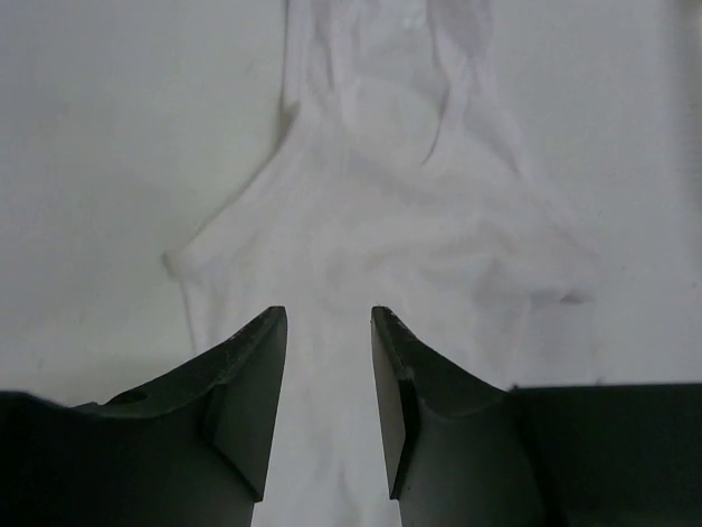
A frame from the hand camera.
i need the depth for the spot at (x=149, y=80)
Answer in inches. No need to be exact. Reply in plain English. Along the camera's viewing axis, the spot at (x=149, y=80) is 10 in out.
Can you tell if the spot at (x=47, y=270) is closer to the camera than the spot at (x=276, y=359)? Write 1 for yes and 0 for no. 0
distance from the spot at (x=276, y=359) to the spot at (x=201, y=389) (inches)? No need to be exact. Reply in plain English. The spot at (x=276, y=359) and the spot at (x=201, y=389) sit about 2 in from each other.
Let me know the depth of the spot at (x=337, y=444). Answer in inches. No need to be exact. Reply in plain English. Looking through the camera, the spot at (x=337, y=444) is about 11 in away.
